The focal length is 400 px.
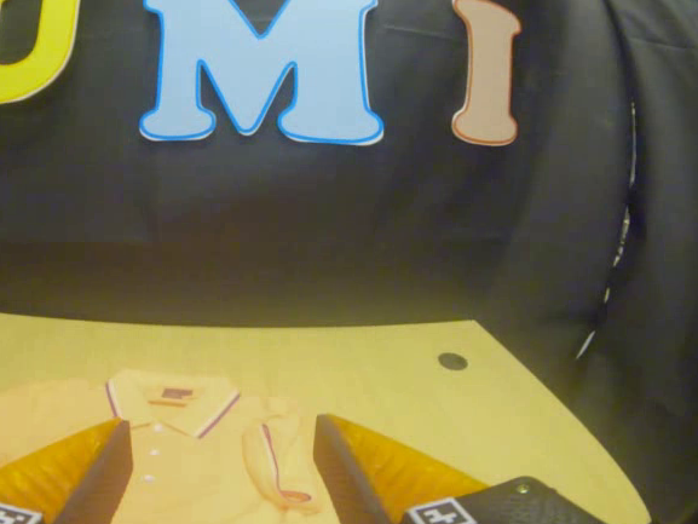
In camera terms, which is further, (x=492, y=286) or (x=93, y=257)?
(x=492, y=286)

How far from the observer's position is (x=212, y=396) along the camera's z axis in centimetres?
43.9

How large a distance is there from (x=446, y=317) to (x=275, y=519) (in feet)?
1.84

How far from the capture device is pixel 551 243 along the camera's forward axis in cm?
70.4

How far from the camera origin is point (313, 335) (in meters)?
0.64

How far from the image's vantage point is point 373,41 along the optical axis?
498 mm

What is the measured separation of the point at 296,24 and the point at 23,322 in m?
0.71

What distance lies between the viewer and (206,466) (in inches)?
13.14

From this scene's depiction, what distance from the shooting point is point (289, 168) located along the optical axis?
54.4 cm

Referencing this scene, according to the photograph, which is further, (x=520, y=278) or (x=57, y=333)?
(x=520, y=278)

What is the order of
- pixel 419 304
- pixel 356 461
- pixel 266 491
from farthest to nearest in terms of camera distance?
pixel 419 304, pixel 266 491, pixel 356 461

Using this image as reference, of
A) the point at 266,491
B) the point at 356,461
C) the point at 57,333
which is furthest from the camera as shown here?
the point at 57,333

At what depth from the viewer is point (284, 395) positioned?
482mm

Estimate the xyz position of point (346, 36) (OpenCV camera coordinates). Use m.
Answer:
(0.026, -0.369, 0.485)

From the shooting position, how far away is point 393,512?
83mm

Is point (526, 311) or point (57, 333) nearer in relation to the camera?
point (57, 333)

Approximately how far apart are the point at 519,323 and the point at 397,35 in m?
0.64

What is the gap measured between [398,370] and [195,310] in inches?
13.71

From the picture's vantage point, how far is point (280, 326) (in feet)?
2.16

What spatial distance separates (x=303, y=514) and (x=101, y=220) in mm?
522

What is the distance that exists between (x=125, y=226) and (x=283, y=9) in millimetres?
449

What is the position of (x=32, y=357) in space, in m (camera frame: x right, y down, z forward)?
(-0.444, 0.166, 0.405)

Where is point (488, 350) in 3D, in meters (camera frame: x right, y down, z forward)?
(0.268, 0.176, 0.670)
